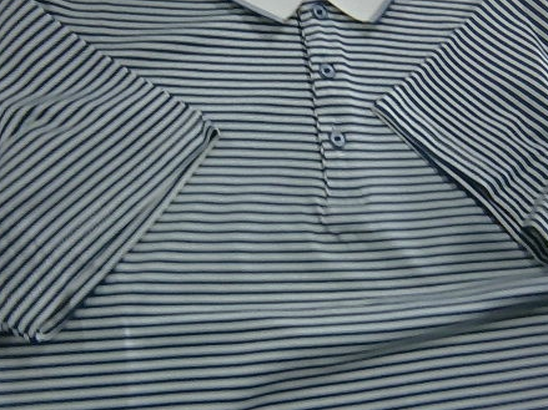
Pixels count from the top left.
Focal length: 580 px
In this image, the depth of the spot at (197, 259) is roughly 339mm.
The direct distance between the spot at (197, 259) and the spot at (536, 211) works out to 230mm.
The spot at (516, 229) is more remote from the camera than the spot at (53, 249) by 70mm.
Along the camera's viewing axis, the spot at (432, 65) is 417mm out.
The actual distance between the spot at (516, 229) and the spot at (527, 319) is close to 58mm.
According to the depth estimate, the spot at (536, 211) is 395mm from the camera.
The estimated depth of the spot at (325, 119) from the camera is 383mm.
